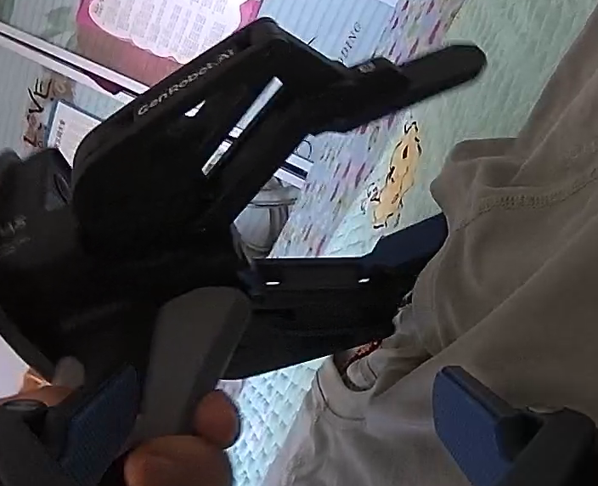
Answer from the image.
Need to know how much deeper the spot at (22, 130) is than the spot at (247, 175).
Depth difference is 87.9 inches.
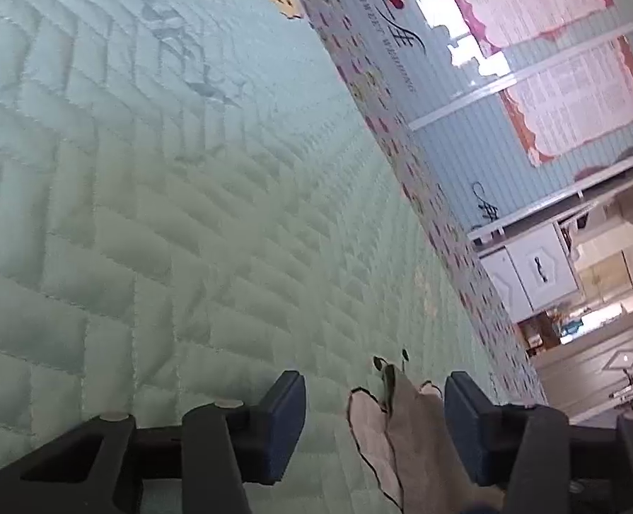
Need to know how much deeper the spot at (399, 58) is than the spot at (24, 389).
Depth difference is 75.6 inches.
